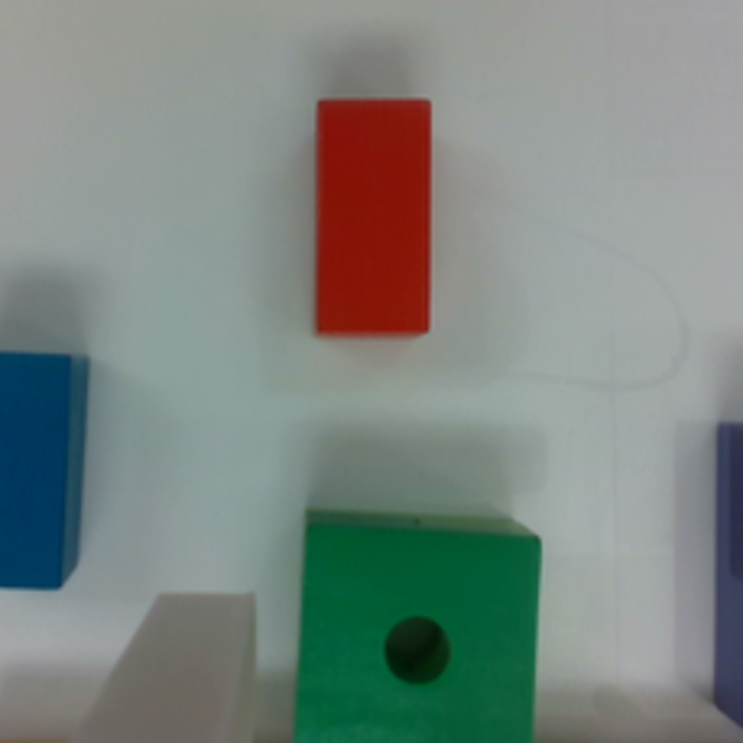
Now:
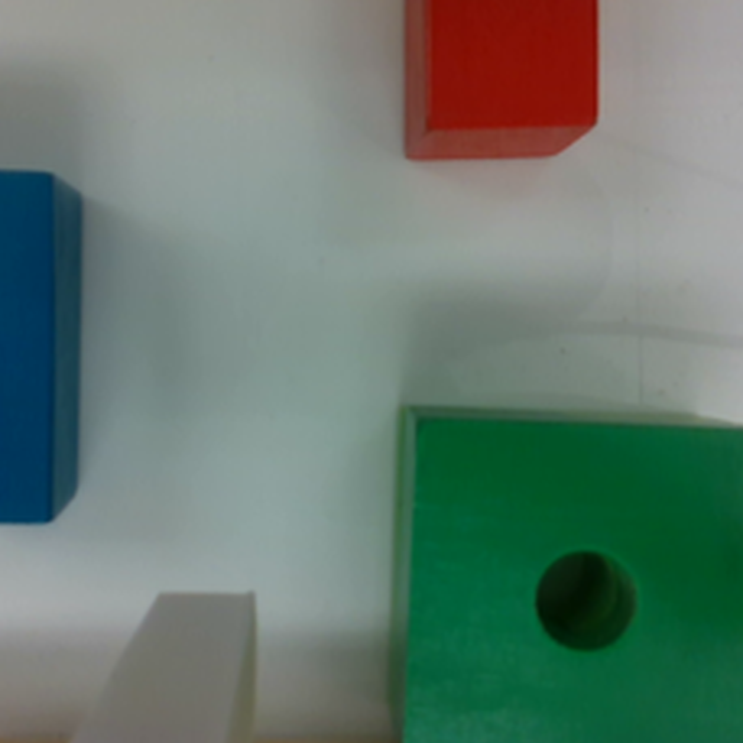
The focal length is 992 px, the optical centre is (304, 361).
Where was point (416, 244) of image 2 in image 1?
[319, 397]
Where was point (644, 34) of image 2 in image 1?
[475, 259]
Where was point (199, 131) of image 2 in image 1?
[171, 317]
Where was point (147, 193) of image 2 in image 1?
[134, 358]
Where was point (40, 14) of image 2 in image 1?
[65, 237]
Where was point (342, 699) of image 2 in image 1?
[260, 717]
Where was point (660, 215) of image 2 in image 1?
[486, 382]
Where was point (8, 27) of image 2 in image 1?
[42, 245]
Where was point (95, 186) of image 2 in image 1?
[98, 353]
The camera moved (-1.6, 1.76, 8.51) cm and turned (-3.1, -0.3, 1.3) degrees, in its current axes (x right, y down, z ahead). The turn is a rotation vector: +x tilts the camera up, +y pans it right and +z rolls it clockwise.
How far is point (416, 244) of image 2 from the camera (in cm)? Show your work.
Same point in image 1: (319, 397)
Lens distortion: small
Without the rotation = (319, 397) rotated by (3.1, 0.3, -1.3) degrees = (324, 343)
Shift in y = 343 − 244 = 99 px
Pixels from centre = 343 − 361 = -18 px
Depth = (focal length × move down − pixels from centre × move ahead) / shift = (992 × 1.76 − (-18) × 8.51) / 99 = (1745.92 − (-153.18)) / 99 = 1899.1 / 99 = 19.2 cm
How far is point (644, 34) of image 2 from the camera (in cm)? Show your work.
Same point in image 1: (475, 259)
Lens distortion: small
Without the rotation = (475, 259) rotated by (3.1, 0.3, -1.3) degrees = (479, 200)
Shift in y = 200 − 34 = 166 px
Pixels from centre = 200 − 361 = -161 px
Depth = (focal length × move down − pixels from centre × move ahead) / shift = (992 × 1.76 − (-161) × 8.51) / 166 = (1745.92 − (-1370.11)) / 166 = 3116.03 / 166 = 18.8 cm
